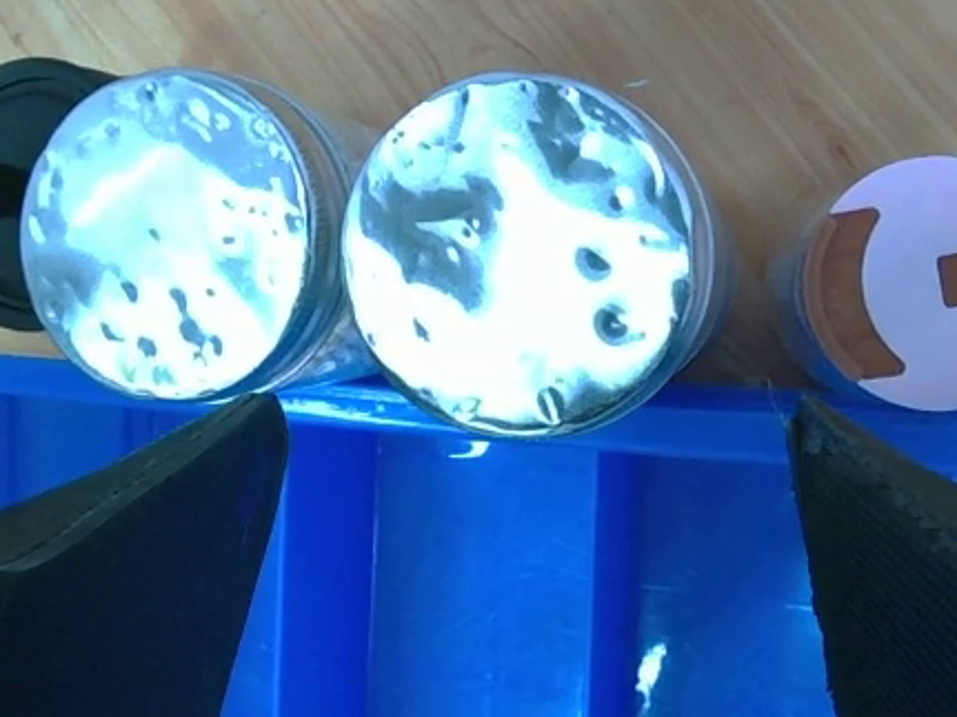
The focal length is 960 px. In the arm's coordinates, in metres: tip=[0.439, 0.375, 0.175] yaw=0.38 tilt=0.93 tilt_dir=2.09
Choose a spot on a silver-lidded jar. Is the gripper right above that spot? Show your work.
Silver-lidded jar: at (536, 238)
Going straight down, the gripper lands at: (526, 412)
Gap right in the image ≈ 0.003 m
Gap up in the image ≈ 0.027 m
Image right, in the arm's axes = (cos(yaw), sin(yaw)) = (cos(0.38), sin(0.38)) = (0.929, 0.371)
Image up, in the arm's axes = (-sin(yaw), cos(yaw)) = (-0.371, 0.929)
Move = gap right × image right + gap up × image up = 0.003 × (0.929, 0.371) + 0.027 × (-0.371, 0.929) = (-0.007, 0.026) m
New position = tip + move = (0.439, 0.375) + (-0.007, 0.026) = (0.432, 0.401) m
Distance to move = √((-0.007)² + 0.026²) = 0.027 m
Lined up (within 0.02 m)? 0.027 ≥ 0.02, so no
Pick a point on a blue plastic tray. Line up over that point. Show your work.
Blue plastic tray: at (529, 653)
Going straight down, the gripper lands at: (526, 412)
Gap right in the image ≈ -0.034 m
Gap up in the image ≈ -0.085 m
Image right, in the arm's axes = (cos(yaw), sin(yaw)) = (cos(0.38), sin(0.38)) = (0.929, 0.371)
Image up, in the arm's axes = (-sin(yaw), cos(yaw)) = (-0.371, 0.929)
Move = gap right × image right + gap up × image up = -0.034 × (0.929, 0.371) + (-0.085) × (-0.371, 0.929) = (0.000, -0.092) m
New position = tip + move = (0.439, 0.375) + (0.000, -0.092) = (0.439, 0.283) m
Distance to move = √(0.000² + (-0.092)²) = 0.092 m
Already lined up (within 0.02 m)? 0.092 ≥ 0.02, so no
